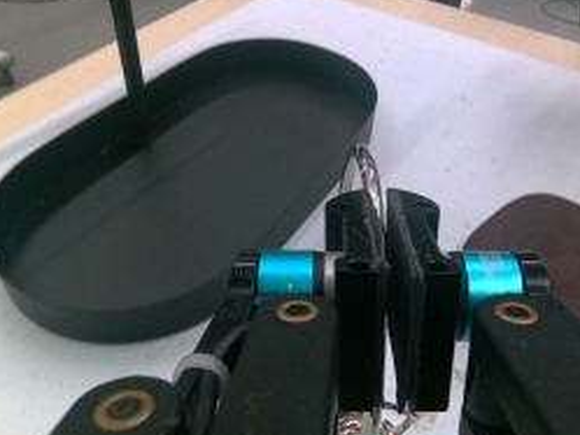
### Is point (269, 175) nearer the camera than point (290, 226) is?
nope

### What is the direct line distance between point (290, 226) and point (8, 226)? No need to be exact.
158 mm

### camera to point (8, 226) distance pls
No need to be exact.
296 mm

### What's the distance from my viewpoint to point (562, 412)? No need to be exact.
51 mm

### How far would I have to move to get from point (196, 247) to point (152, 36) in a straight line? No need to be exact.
283 mm

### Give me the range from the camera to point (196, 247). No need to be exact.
304 mm

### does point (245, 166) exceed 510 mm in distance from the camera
nope

